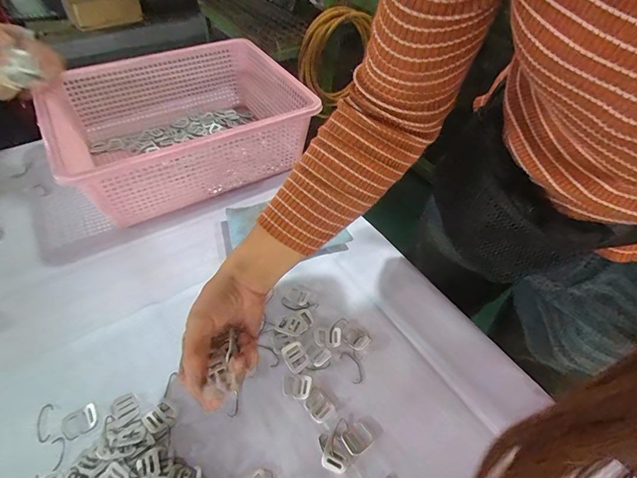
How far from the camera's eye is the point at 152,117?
70.2cm

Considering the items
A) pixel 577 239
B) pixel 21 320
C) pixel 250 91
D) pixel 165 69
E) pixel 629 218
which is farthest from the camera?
pixel 250 91

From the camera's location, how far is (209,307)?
31.4 cm

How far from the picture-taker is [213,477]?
33.8 centimetres

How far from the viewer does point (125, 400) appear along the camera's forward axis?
0.382 metres

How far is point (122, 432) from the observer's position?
359mm

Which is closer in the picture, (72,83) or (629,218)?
(629,218)

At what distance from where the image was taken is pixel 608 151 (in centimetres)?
22.3

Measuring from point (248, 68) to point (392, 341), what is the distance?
620mm

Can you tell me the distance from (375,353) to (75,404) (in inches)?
12.89

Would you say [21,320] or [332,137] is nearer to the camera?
[332,137]

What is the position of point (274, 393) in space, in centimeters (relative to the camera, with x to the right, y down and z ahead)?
(-4.8, 16.8, 39.1)

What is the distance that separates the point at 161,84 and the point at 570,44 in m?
0.686

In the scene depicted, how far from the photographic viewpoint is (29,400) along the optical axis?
37.7 centimetres

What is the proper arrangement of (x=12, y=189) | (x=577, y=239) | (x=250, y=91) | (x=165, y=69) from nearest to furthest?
(x=577, y=239)
(x=12, y=189)
(x=165, y=69)
(x=250, y=91)

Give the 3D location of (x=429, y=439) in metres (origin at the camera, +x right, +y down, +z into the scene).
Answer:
(0.115, 0.207, 0.372)

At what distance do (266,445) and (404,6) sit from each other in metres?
0.395

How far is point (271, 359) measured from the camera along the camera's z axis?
1.366ft

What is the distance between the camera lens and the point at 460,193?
1.313ft

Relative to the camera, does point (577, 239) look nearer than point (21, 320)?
Yes

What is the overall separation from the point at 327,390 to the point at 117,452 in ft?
0.696

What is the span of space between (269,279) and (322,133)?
150 mm

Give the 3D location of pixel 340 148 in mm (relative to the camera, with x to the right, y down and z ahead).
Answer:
(21, -89, 353)
